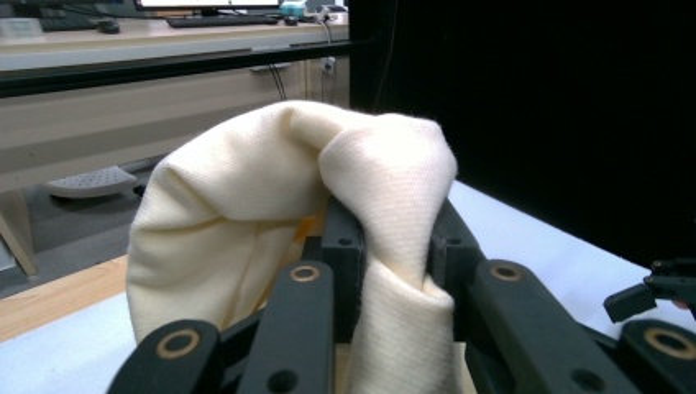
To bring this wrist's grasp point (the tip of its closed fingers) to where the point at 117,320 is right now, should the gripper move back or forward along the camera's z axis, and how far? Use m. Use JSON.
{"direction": "forward", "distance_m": 0.240}

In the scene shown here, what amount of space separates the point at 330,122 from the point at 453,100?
150.5 centimetres

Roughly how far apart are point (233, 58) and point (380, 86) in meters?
0.618

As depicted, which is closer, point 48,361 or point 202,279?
point 202,279

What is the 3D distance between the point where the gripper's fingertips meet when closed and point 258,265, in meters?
0.049

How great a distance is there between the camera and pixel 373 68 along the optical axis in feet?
4.697

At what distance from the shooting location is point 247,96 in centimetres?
145.4

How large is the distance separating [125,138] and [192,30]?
47.4 centimetres

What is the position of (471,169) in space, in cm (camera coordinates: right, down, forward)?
(53.2, -11.2, 150.8)

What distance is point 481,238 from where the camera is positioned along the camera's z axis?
48.4cm

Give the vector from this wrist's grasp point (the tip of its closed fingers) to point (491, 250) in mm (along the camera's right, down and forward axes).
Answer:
(179, 64, 351)

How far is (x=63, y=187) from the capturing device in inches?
59.68

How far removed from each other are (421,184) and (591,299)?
1.370 ft

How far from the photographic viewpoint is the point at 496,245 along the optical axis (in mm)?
473

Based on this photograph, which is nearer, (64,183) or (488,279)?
(488,279)

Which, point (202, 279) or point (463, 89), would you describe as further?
point (463, 89)

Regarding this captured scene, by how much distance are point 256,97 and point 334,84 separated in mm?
382

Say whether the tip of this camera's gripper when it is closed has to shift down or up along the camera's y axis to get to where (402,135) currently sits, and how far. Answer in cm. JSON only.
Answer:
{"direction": "up", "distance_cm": 2.2}

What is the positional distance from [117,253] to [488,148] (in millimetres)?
1479

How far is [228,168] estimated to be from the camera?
0.323ft

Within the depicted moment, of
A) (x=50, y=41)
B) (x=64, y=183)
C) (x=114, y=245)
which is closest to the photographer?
(x=50, y=41)

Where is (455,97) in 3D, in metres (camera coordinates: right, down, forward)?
(0.450, -0.407, 1.466)

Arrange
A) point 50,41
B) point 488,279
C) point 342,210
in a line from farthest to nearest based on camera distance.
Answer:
point 50,41 > point 342,210 > point 488,279

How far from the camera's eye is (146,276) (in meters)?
0.106

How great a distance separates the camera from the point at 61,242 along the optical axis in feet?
4.450

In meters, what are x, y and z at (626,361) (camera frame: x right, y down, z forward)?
(0.047, 0.028, 0.060)

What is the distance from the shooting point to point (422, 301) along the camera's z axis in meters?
0.075
